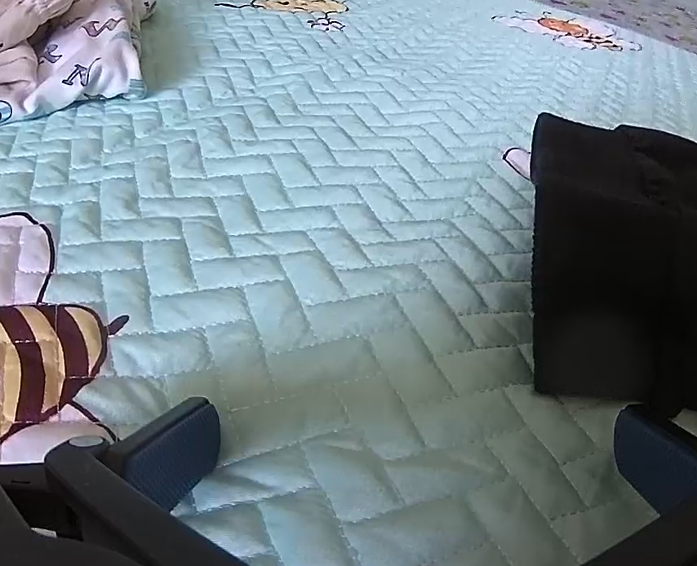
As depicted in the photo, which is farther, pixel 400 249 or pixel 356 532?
pixel 400 249

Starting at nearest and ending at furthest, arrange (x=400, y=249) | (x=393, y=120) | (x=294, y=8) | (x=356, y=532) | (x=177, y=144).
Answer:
(x=356, y=532)
(x=400, y=249)
(x=177, y=144)
(x=393, y=120)
(x=294, y=8)

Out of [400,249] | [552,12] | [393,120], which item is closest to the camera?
[400,249]

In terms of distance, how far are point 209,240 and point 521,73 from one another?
1.053ft

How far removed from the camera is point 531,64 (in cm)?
45.9

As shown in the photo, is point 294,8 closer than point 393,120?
No

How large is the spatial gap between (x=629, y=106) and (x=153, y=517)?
444 millimetres

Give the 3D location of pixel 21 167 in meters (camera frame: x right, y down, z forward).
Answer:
(-0.145, -0.049, 0.238)

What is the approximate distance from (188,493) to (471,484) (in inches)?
2.69

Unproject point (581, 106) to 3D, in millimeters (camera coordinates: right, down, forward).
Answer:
(161, -124, 394)

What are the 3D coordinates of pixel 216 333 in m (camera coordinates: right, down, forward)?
(-0.039, 0.015, 0.176)

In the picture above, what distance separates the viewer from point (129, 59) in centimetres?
29.5

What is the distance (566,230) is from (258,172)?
0.465 ft

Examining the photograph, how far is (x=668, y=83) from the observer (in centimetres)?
50.1

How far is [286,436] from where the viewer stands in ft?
0.491

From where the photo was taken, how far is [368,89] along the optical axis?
359 mm

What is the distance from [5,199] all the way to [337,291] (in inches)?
5.55

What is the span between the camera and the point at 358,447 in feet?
0.493

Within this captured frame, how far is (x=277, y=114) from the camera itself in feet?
1.023

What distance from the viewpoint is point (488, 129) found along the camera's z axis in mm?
331

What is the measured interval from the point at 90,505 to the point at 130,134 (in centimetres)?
23.1

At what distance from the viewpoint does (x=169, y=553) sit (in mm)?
69

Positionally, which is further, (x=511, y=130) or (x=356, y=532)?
(x=511, y=130)
